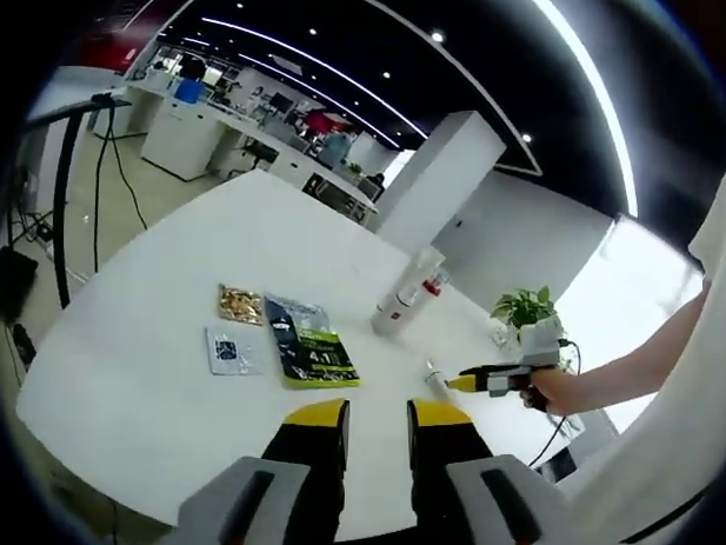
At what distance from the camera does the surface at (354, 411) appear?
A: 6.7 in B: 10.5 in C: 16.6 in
B
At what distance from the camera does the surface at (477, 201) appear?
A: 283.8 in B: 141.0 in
B
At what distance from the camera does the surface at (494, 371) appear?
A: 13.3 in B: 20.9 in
A
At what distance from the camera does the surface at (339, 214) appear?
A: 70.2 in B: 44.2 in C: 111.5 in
B
